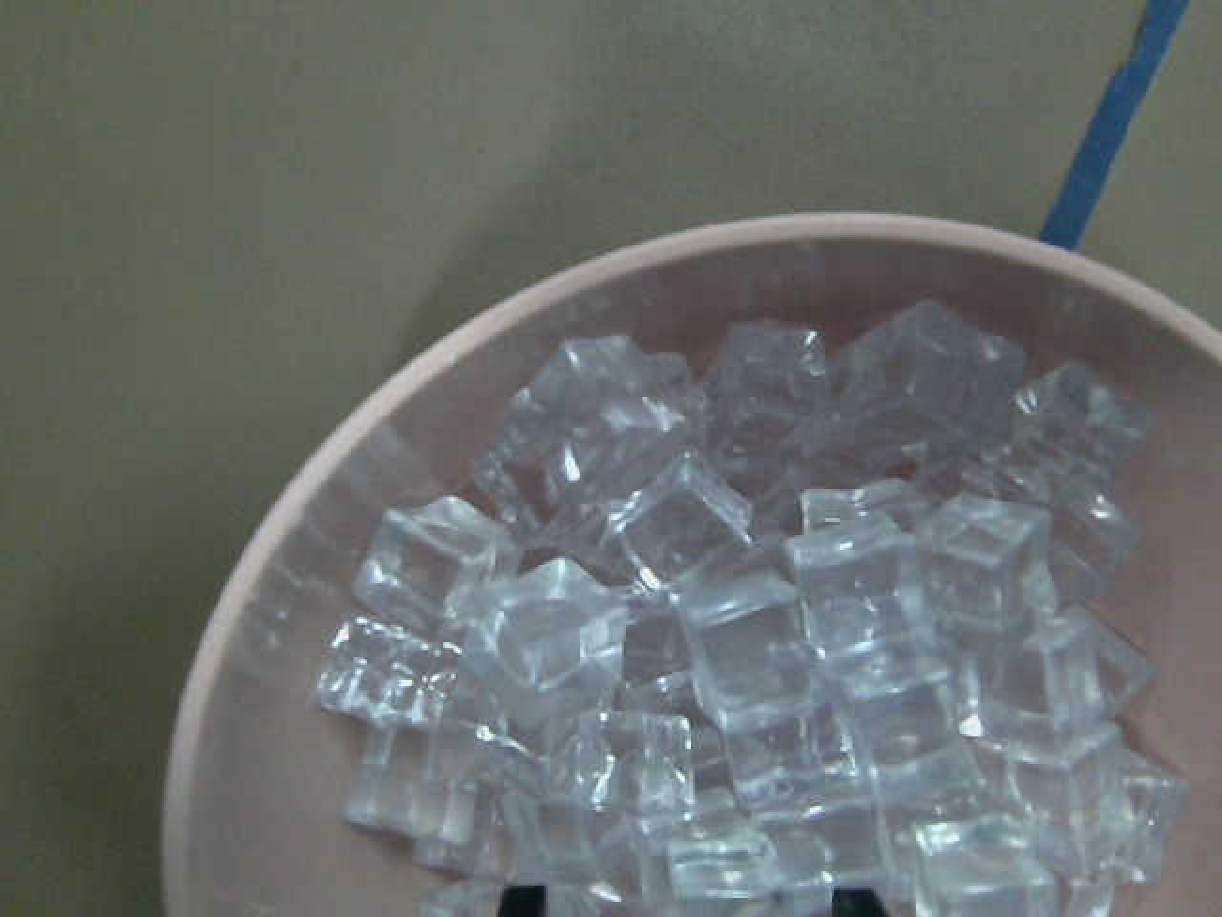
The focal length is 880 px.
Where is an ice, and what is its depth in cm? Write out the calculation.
Position in the image: (434, 553)
Opposite edges: (406, 623), (470, 505)
Size in the image = sqrt((470 - 406)^2 + (623 - 505)^2) = 134 px
Real size: about 2.6 cm
Depth = focal length * real size / size in the image = 880 * 2.6 / 134 = 17.1 cm
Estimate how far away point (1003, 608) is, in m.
0.166
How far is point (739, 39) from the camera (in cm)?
21.4
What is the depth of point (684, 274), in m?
0.133
